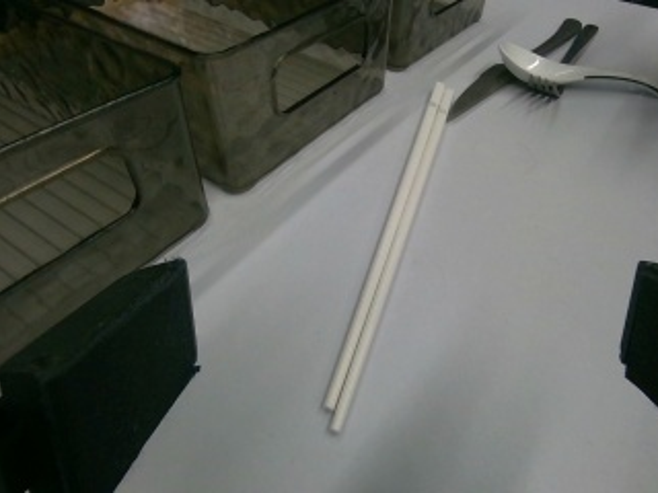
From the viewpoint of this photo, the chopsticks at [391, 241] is 22 centimeters away.
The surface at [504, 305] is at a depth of 19 centimeters.
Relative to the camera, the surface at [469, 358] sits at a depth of 18 centimeters.
